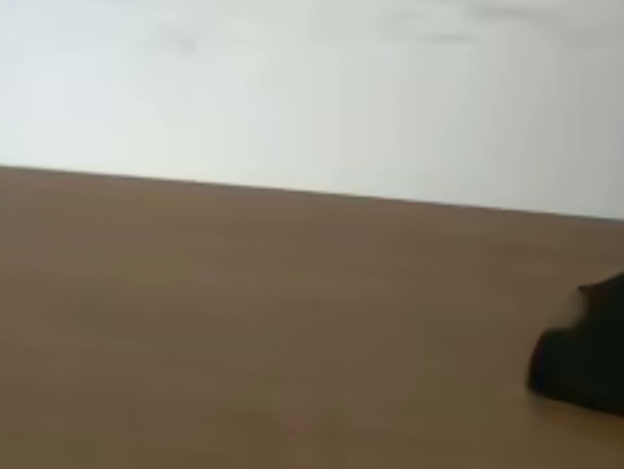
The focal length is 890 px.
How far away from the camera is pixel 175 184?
61.7 centimetres

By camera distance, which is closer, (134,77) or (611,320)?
(611,320)

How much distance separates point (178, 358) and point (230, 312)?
0.05 meters

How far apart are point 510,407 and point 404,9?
275 mm

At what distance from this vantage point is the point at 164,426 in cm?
37.9

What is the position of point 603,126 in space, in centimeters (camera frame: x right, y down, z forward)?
(19.3, -7.1, 60.4)

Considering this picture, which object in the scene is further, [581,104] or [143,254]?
[581,104]

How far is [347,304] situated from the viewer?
489 millimetres

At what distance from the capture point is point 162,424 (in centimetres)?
38.1

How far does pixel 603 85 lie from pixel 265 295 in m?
0.27

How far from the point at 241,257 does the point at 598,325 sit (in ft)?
0.67

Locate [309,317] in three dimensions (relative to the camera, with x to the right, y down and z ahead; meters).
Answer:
(-0.002, 0.045, 0.474)

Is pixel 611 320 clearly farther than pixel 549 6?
No

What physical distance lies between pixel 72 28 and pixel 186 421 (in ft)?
1.01

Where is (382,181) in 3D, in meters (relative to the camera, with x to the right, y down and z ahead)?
(0.048, -0.036, 0.623)

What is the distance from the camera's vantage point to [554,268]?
0.55 meters

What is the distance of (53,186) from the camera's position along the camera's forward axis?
0.59m

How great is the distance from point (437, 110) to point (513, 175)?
0.07 meters

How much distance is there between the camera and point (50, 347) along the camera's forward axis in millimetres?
425

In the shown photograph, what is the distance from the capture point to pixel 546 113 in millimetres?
600

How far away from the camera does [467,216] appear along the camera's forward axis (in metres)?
0.61

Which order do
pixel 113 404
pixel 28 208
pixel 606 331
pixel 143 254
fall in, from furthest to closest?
pixel 28 208 > pixel 143 254 > pixel 606 331 > pixel 113 404

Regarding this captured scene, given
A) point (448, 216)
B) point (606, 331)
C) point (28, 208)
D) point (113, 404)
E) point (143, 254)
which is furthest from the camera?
point (448, 216)
